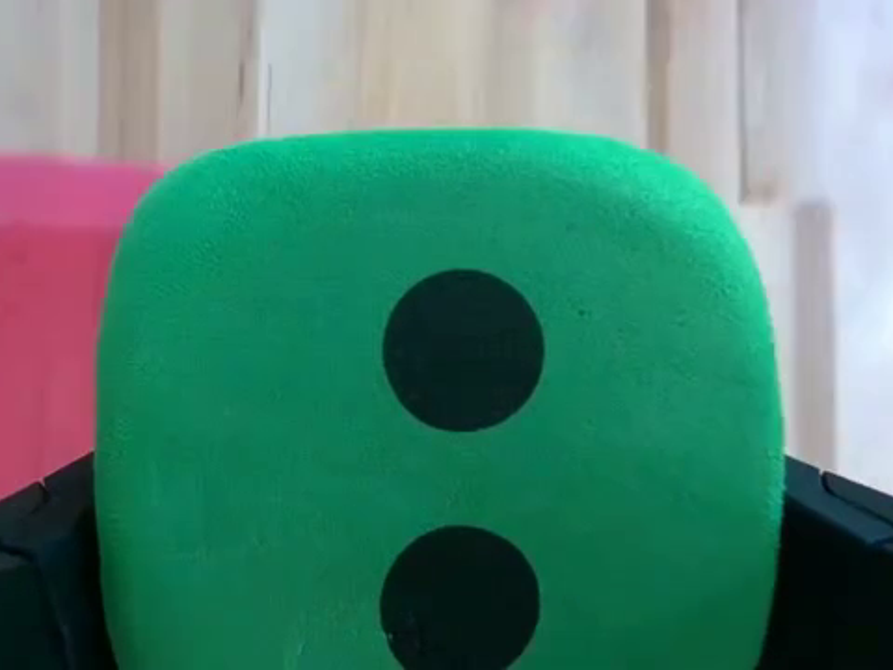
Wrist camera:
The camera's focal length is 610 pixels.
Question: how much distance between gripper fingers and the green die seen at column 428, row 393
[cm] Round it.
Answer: 5 cm

